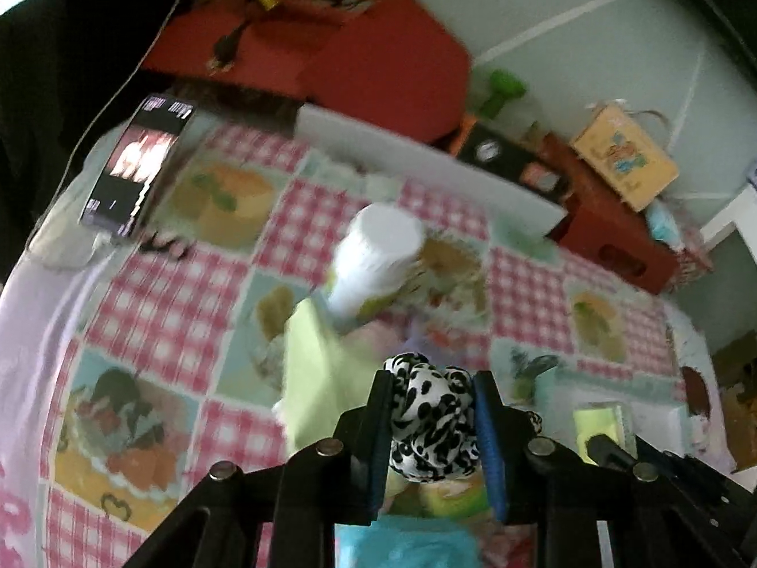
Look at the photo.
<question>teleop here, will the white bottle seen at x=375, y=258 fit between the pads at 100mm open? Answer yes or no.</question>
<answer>yes</answer>
